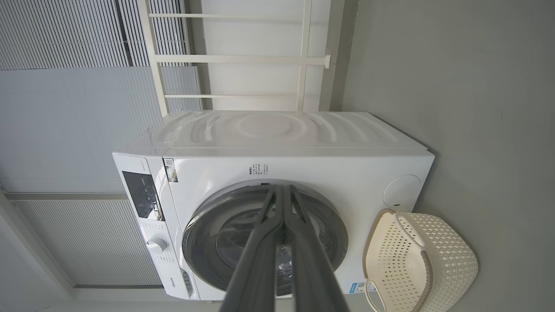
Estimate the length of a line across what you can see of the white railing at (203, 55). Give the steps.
Actual span ≈ 79.3 cm
Opposite edges: (148, 57), (307, 52)
Span in the image = √((307 - 148)² + (57 - 52)²) = 159 px
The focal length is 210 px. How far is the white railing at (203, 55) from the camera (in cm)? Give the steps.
Depth = focal length · actual span / span in the image = 210 · 79.3 / 159 = 104.7 cm
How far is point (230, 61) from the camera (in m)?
1.02
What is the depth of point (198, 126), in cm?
63.5
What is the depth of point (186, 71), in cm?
117.3
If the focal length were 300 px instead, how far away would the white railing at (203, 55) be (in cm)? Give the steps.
Depth = focal length · actual span / span in the image = 300 · 79.3 / 159 = 149.6 cm
